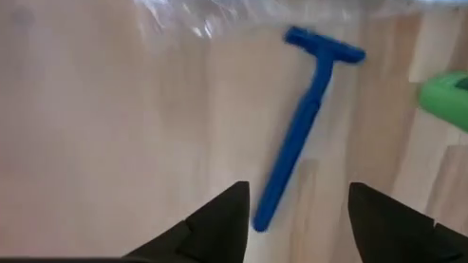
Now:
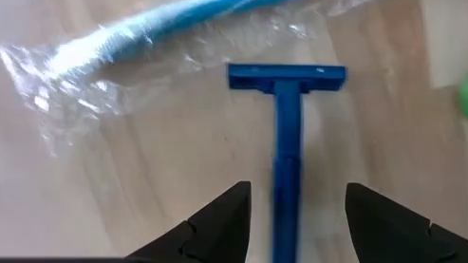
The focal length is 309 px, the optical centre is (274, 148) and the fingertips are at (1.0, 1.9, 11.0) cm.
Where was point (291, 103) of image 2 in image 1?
[326, 66]
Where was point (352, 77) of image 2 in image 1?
[364, 59]
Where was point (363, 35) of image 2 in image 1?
[380, 34]
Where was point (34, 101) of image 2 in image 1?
[143, 6]
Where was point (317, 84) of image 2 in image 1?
[343, 57]
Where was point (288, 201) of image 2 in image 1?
[301, 131]
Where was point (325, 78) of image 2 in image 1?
[350, 55]
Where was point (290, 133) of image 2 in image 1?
[320, 86]
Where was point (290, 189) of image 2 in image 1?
[306, 123]
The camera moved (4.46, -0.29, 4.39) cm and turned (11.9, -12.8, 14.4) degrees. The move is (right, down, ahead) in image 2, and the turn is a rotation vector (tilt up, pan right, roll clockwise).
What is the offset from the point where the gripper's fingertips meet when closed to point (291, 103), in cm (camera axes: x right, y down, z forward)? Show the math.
Same point in image 1: (326, 66)
Lens distortion: small
Corrected for the turn = (326, 66) rotated by (-11.9, 12.8, -14.4) degrees = (382, 110)
Disparity in x = 382 - 291 = 91 px
Pixels from centre = 382 - 274 = 108 px
Depth = (focal length * move right - pixels from centre * move ahead) / disparity = (309 * 4.46 - 108 * 4.39) / 91 = (1378.14 - 474.12) / 91 = 904.02 / 91 = 9.9 cm
Right of the camera = (x - centre x) * depth / focal length = (291 - 274) * 9.9 / 309 = 0.5 cm
Down from the camera = (y - centre y) * depth / focal length = (103 - 148) * 9.9 / 309 = -1.4 cm
Offset = (right, down, depth) - fingertips = (0.5, -1.4, 9.9) - (1.0, 1.9, 11.0) = (-0.5, -3.3, -1.1) cm
Would the fingertips close on that exact spot? no
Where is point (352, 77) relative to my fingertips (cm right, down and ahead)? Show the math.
Same point in image 1: (364, 59)
Lens distortion: small
Corrected for the turn = (364, 59) rotated by (-11.9, 12.8, -14.4) degrees = (420, 92)
Disparity in x = 420 - 352 = 68 px
Pixels from centre = 420 - 274 = 146 px
Depth = (focal length * move right - pixels from centre * move ahead) / disparity = (309 * 4.46 - 146 * 4.39) / 68 = (1378.14 - 640.94) / 68 = 737.2 / 68 = 10.8 cm
Right of the camera = (x - centre x) * depth / focal length = (352 - 274) * 10.8 / 309 = 2.7 cm
Down from the camera = (y - centre y) * depth / focal length = (77 - 148) * 10.8 / 309 = -2.5 cm
Offset = (right, down, depth) - fingertips = (2.7, -2.5, 10.8) - (1.0, 1.9, 11.0) = (1.7, -4.4, -0.2) cm
Would the fingertips close on that exact spot? no
